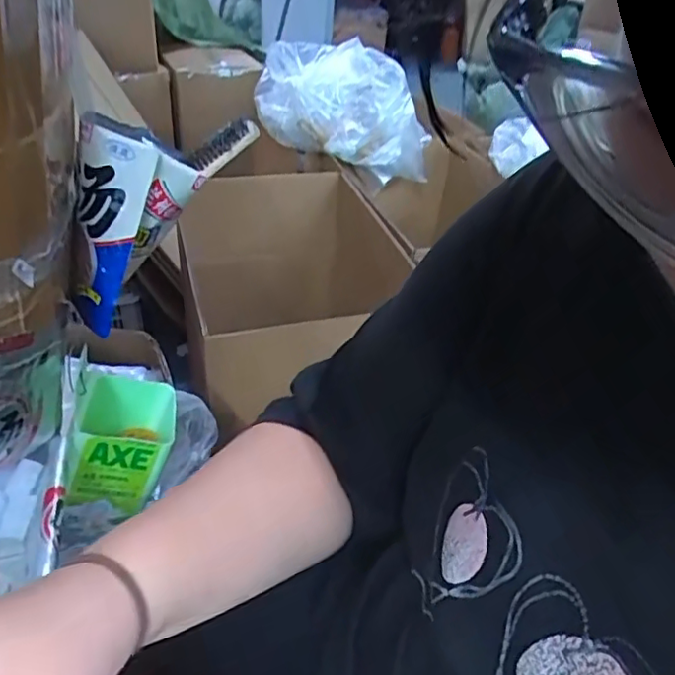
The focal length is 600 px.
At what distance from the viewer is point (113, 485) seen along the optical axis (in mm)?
547

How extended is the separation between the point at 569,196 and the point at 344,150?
1.234 metres

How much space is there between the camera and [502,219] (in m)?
0.299

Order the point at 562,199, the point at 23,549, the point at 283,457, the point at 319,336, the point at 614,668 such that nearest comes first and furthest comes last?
the point at 614,668 → the point at 562,199 → the point at 283,457 → the point at 23,549 → the point at 319,336

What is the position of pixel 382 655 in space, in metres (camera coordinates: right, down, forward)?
(0.025, 0.180, 0.342)

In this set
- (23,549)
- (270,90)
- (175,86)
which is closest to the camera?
(23,549)

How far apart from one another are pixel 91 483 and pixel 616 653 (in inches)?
17.63

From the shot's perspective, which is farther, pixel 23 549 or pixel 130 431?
pixel 130 431

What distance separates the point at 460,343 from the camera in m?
0.317

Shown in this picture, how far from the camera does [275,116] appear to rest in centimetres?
159.9

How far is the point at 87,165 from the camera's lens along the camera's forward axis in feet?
1.588

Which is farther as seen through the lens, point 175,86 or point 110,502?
point 175,86

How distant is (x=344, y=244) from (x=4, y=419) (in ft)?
3.695

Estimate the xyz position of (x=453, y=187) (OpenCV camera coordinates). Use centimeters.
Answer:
(32.3, -41.9, 168.4)

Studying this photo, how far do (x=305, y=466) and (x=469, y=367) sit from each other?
0.123 m

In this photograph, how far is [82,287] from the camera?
514 millimetres

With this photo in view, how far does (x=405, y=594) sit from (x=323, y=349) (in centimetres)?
55.4

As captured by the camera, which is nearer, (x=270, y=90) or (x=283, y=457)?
(x=283, y=457)

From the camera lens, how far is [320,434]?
0.390 meters

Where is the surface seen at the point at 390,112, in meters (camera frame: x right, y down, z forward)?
(0.125, -0.534, 1.431)

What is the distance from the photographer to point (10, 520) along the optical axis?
43.5cm

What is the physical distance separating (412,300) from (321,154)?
3.825 ft

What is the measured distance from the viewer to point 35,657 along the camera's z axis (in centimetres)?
21.8
